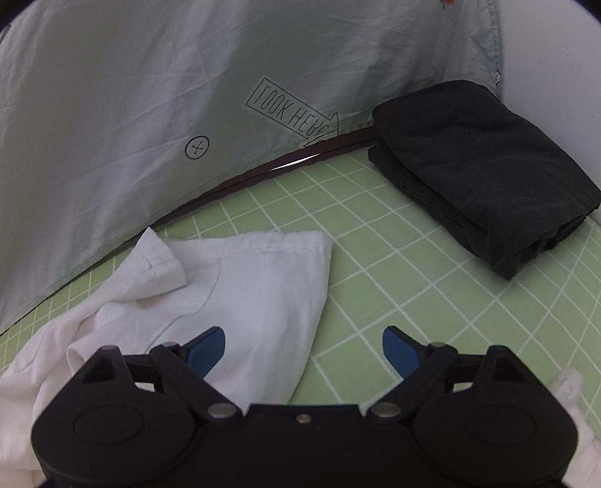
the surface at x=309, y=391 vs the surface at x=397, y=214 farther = The surface at x=397, y=214
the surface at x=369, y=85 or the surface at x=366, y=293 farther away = The surface at x=369, y=85
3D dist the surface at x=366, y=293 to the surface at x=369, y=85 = 0.27 meters
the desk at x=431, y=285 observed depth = 0.22 meters
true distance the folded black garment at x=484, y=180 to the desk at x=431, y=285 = 0.12 meters
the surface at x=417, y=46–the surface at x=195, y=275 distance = 0.41 meters
